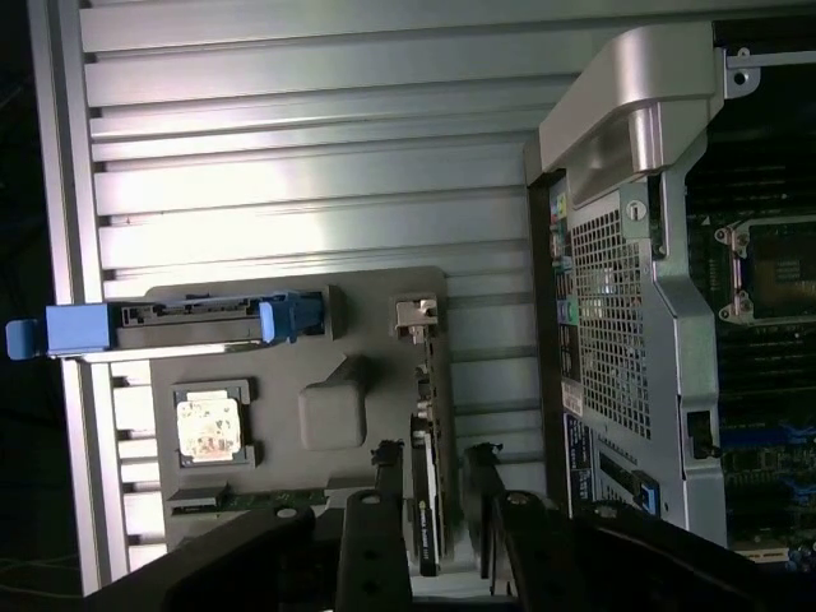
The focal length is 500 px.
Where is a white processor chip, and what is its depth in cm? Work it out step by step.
Location: (208, 421)
Edges: (207, 397), (211, 460)
Size in the image = sqrt((211 - 207)**2 + (460 - 397)**2) = 63 px
Real size ~ 4.5 cm
Depth = focal length * real size / size in the image = 500 * 4.5 / 63 = 35.7 cm
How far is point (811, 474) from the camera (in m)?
0.355
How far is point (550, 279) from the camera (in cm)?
35.1
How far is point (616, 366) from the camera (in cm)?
26.3
